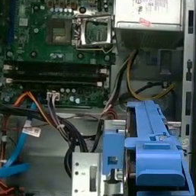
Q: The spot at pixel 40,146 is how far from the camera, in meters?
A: 0.514
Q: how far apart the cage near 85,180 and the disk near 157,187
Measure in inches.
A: 9.5
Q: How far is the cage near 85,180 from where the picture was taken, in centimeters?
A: 34.3
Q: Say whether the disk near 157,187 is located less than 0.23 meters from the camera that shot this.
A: yes
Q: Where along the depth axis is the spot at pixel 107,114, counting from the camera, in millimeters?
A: 474
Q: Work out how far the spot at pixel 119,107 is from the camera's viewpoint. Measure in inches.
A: 19.3
